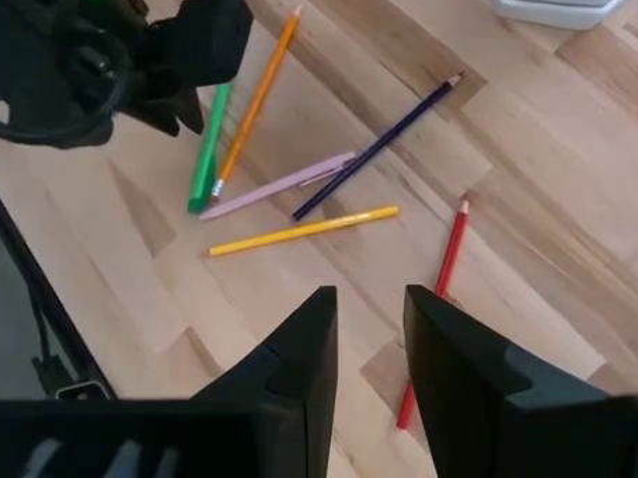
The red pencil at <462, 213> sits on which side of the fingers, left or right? To center on the red pencil at <462, 213>, the arm must translate right.
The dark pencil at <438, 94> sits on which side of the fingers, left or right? To center on the dark pencil at <438, 94>, the arm must translate right.
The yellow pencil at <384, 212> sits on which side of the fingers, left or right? To center on the yellow pencil at <384, 212>, the arm must translate right.
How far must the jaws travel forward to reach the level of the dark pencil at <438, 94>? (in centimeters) The axial distance from the jaws to the dark pencil at <438, 94> is 26.7 centimeters.
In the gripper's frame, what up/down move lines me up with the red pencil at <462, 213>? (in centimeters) The up/down move of the end effector in its own frame that lines it up with the red pencil at <462, 213> is 5.2 centimeters down.
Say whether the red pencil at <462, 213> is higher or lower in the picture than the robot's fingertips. The red pencil at <462, 213> is higher in the picture.
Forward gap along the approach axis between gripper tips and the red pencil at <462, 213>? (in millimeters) The gripper's remaining advance to be level with the red pencil at <462, 213> is 217 millimeters.
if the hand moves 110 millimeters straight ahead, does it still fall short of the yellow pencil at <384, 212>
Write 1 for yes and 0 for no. 1
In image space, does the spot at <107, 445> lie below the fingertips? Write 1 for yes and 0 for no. 1.
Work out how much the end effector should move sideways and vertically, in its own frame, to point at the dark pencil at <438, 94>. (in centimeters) The alignment correction needed for the dark pencil at <438, 94> in the gripper frame is 7.1 centimeters to the right and 2.8 centimeters up.
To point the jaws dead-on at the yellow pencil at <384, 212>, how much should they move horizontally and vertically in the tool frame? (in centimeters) The sideways and vertical offset from the gripper's axis to the yellow pencil at <384, 212> is 2.9 centimeters to the right and 5.6 centimeters down.
